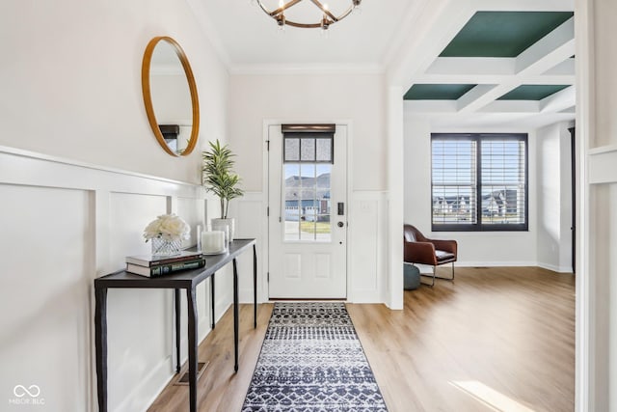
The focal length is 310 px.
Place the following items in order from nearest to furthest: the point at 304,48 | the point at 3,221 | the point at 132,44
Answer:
the point at 3,221 < the point at 132,44 < the point at 304,48

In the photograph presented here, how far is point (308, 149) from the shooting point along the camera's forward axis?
11.6 feet

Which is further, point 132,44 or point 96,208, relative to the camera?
point 132,44

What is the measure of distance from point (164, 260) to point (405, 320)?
95.2 inches

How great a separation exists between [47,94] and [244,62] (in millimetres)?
2646

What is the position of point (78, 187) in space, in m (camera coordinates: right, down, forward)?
(-0.89, -0.07, 1.20)

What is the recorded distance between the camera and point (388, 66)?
133 inches

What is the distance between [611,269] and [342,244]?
2.51 metres

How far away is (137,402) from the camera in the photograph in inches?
63.6

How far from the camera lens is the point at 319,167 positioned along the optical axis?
3.54 metres

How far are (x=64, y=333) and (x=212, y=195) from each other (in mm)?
1824

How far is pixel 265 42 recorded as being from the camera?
9.98ft

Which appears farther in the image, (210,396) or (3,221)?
(210,396)

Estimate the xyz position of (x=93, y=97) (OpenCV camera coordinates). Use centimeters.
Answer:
(-91, -46, 131)

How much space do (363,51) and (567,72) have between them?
2267mm

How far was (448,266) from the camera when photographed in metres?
5.41

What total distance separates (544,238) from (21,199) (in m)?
6.67

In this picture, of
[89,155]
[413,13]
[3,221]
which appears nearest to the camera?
[3,221]

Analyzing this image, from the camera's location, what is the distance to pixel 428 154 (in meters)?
5.19

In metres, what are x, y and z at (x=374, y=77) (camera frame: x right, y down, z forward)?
(0.76, -1.47, 3.54)

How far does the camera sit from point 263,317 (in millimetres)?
3055

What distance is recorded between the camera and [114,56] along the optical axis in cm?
145

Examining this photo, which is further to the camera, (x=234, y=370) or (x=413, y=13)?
(x=413, y=13)
